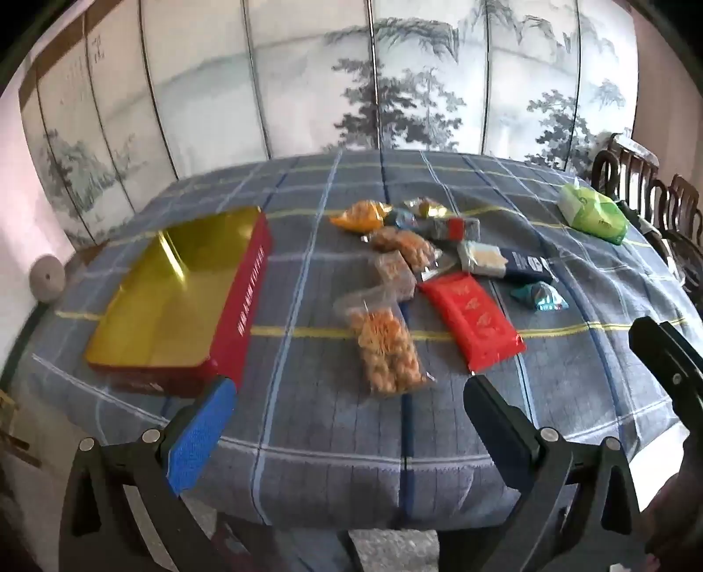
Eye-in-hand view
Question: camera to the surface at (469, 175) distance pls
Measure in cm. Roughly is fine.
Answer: Close to 48 cm.

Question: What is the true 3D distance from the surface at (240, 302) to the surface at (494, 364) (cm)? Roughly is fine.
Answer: Best guess: 22 cm.

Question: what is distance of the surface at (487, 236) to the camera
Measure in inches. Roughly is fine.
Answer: The camera is 13 in from the surface at (487, 236).

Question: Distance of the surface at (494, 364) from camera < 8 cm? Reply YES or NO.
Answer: NO

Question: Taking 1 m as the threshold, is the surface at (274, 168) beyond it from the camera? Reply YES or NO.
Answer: NO

